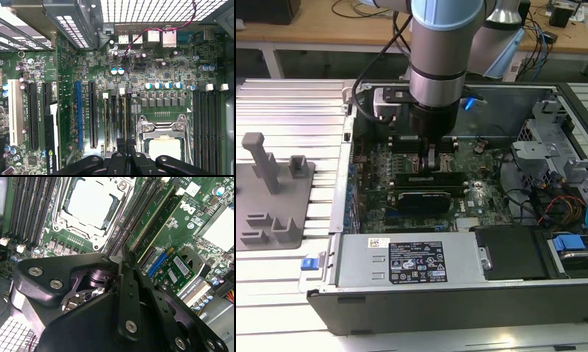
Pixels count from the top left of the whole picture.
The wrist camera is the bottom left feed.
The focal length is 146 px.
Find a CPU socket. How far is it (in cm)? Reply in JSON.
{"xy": [89, 204], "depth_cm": 16.4}
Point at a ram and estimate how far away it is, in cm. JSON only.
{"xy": [158, 224], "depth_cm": 16.1}
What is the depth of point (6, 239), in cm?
17.7
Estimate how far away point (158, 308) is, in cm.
8.6
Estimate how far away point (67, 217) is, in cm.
17.2
